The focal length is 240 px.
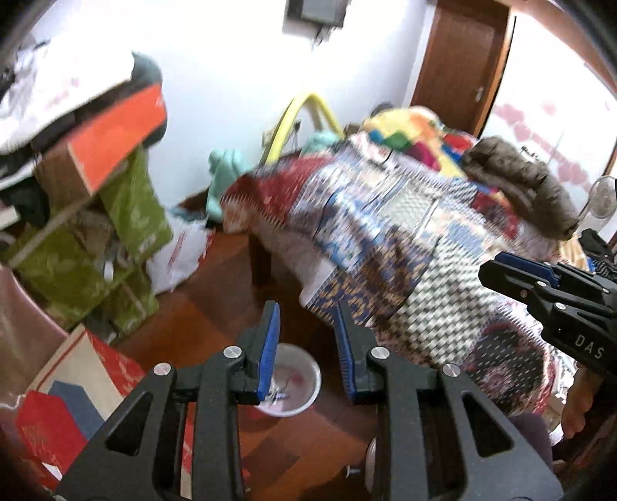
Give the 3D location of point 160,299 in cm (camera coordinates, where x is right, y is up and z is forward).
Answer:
(-57.0, -19.6, 77.0)

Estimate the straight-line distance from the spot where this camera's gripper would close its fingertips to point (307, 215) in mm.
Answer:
363

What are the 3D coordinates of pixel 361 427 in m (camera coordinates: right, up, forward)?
(0.165, -0.565, 0.575)

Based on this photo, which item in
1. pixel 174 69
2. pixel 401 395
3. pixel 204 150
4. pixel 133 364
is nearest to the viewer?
pixel 401 395

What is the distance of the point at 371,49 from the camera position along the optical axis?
1.352m

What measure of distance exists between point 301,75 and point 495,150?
42.89 inches

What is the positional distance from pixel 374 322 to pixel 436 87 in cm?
303.1

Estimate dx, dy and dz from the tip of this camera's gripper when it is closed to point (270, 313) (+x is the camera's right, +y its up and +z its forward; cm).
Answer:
(-1.7, 0.5, -2.4)

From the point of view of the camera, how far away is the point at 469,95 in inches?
73.18

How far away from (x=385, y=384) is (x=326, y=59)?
64.65 inches

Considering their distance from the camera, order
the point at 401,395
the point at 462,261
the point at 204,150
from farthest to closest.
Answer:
1. the point at 204,150
2. the point at 462,261
3. the point at 401,395

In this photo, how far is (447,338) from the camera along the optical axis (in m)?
0.396

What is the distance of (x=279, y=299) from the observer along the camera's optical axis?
2.825 ft

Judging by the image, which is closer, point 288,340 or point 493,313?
point 493,313

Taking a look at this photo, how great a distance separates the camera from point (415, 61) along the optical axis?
2010 mm

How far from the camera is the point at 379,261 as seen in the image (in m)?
0.444

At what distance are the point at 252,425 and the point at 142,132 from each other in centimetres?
79.6

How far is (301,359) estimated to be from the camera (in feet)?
1.851

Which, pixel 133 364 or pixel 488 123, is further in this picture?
pixel 488 123

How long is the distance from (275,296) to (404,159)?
71.0 cm

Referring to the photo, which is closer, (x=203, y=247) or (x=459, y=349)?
(x=459, y=349)

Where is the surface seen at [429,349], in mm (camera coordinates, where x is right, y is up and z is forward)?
(243, -203, 401)

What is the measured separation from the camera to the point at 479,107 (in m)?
1.864

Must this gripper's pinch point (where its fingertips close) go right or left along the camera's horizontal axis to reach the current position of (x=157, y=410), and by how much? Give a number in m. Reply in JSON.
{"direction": "left", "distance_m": 0.043}

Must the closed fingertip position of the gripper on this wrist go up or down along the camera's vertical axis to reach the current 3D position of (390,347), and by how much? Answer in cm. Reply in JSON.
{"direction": "down", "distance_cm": 17.6}

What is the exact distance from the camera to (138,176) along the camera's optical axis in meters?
0.392

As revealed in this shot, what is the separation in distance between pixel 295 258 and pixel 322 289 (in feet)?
0.382
